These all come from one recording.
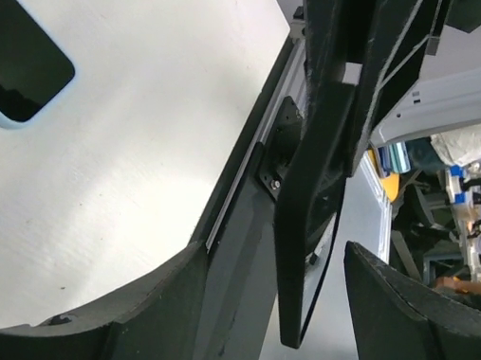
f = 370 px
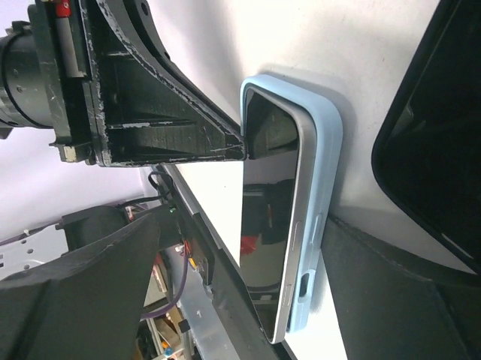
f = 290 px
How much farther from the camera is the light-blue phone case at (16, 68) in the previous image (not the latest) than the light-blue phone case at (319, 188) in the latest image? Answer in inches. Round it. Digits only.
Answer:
5
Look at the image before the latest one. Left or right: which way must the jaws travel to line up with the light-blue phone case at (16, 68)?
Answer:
left
